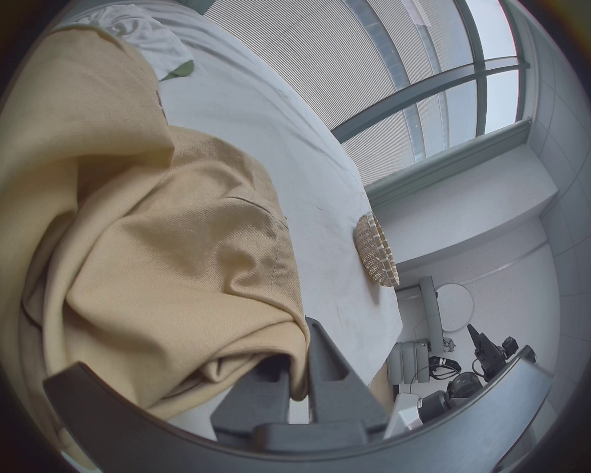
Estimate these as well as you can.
Input: Pixel 389,320 nearer to the lens than pixel 347,141?
Output: Yes.
Input: Pixel 373,248 nearer to the lens than pixel 409,272?
Output: Yes.
Input: Pixel 353,263 nearer to the lens than pixel 333,332?
Output: No.
Input: What is the distance between the camera and pixel 355,112 (millimeters)?
Output: About 1073 mm.
Input: Distance between pixel 389,320 and pixel 373,248 please
Give it in millimeters.
Output: About 395 mm.
